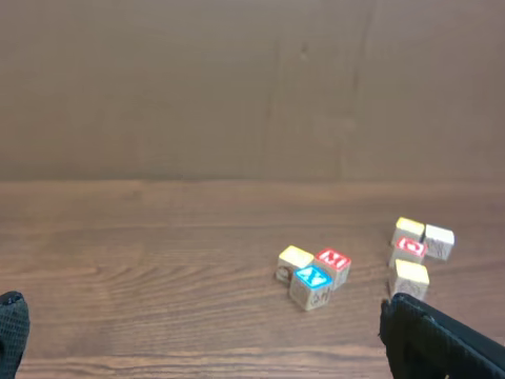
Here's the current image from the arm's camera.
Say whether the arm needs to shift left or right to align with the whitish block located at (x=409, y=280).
Right
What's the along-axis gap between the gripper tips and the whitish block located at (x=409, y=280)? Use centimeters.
20.6 centimetres
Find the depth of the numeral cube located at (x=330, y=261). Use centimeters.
37.6 centimetres
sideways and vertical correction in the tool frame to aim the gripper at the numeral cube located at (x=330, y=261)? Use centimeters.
Right 14.2 centimetres; down 16.3 centimetres
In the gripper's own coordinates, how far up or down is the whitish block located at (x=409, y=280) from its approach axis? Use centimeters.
Down 16.8 centimetres
